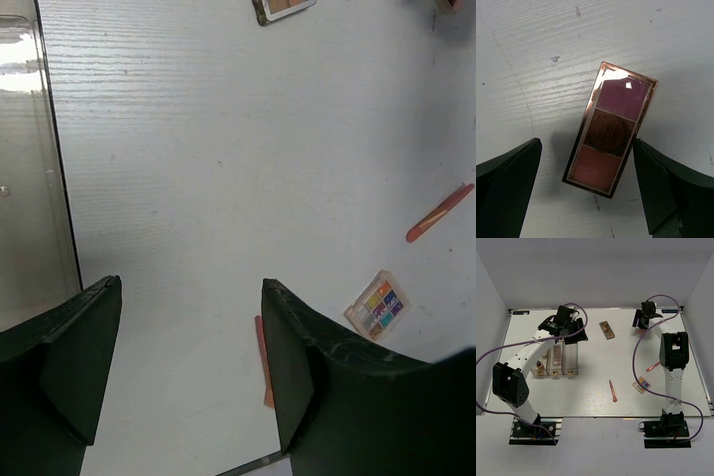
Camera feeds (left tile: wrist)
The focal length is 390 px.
Need to know if the spot at pixel (98, 343) is further from the camera than the spot at pixel (212, 350).
=> No
Looking at this photo, what's the depth of the spot at pixel (133, 21)? Report lengths in centimetres.
=> 27.2 centimetres
Estimate depth: the spot at pixel (79, 24). Report lengths in centimetres.
=> 25.6 centimetres
Depth reading at the spot at pixel (418, 180)? Report lengths in centimetres.
=> 45.4 centimetres
Please tell me the depth of the spot at pixel (238, 297) as seen from the camera. Report lengths in centimetres.
=> 37.7 centimetres
What distance is there between the spot at pixel (465, 247) and the spot at pixel (238, 297)? Report lengths in centimetres.
=> 33.3 centimetres
37 centimetres — is the spot at pixel (465, 247) closer than that to the camera?
=> No
